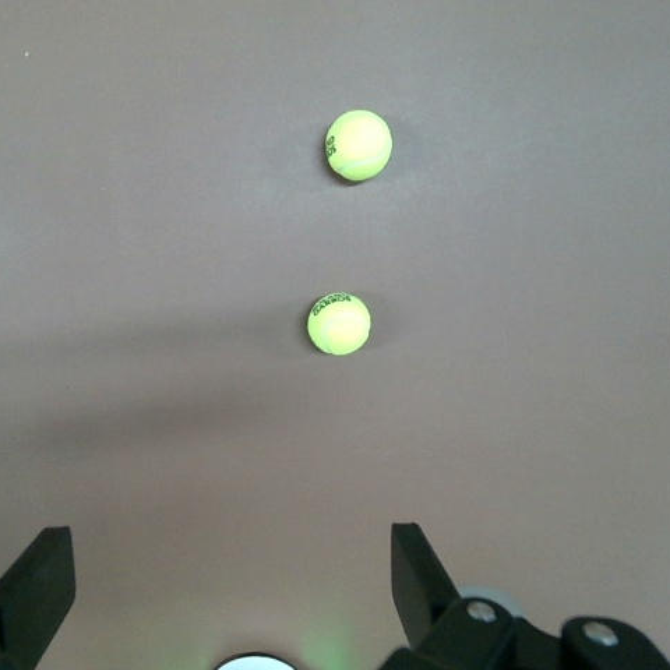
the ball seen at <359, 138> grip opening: 6.6 cm
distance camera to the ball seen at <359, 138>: 53.4 cm
